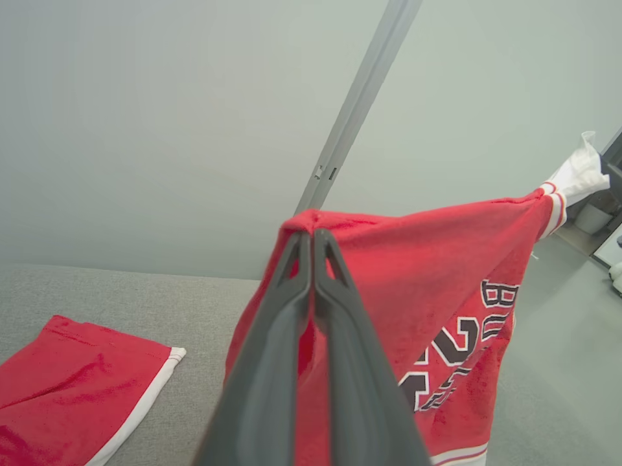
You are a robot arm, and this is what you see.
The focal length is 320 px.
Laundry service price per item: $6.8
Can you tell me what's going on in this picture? A gripper is holding up a red sports jersey with black and white lettering, while another piece of red fabric with a white edge lies on a grey surface to the left.
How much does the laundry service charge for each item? The laundry service charges $6.8 per item.
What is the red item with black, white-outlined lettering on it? A sports jersey
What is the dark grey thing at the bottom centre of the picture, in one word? Gripper
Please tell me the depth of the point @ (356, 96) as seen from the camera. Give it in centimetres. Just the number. 69.8
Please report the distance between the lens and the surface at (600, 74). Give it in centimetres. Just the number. 89.7
